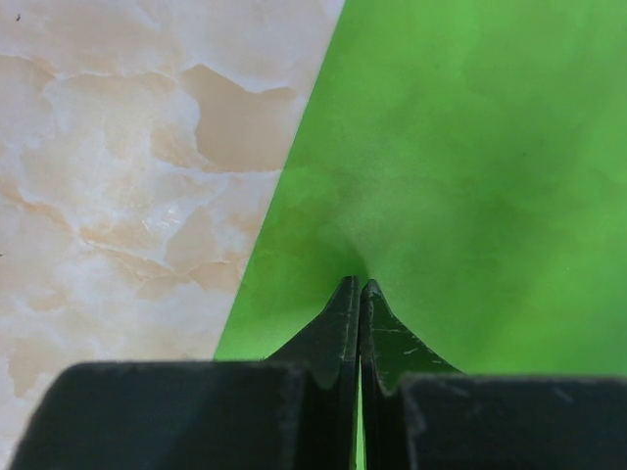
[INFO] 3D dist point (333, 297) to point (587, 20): 133 mm
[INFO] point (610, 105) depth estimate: 151 mm
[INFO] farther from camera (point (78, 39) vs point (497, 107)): point (497, 107)
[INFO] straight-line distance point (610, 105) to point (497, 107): 51 mm
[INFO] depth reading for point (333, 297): 123 mm
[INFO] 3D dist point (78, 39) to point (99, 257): 60 mm
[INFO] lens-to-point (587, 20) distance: 140 mm
